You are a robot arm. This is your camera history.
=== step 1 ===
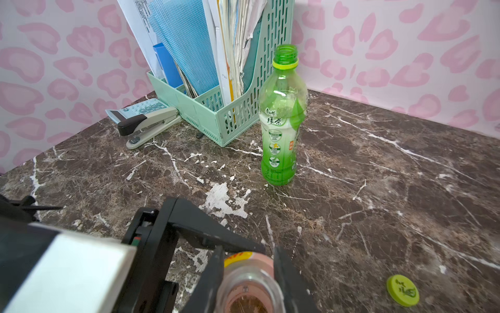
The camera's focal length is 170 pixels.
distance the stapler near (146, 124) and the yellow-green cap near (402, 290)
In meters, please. approx. 0.556m
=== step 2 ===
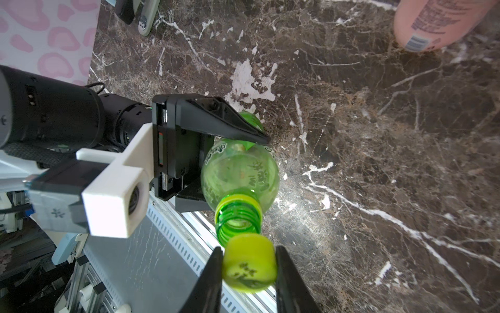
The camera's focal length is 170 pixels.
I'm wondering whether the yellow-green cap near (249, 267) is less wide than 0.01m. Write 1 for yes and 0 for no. 0
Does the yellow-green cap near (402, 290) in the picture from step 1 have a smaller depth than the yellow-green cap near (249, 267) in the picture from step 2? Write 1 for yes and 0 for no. 0
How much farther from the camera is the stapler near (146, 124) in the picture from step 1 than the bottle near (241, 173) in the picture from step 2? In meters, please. 0.310m
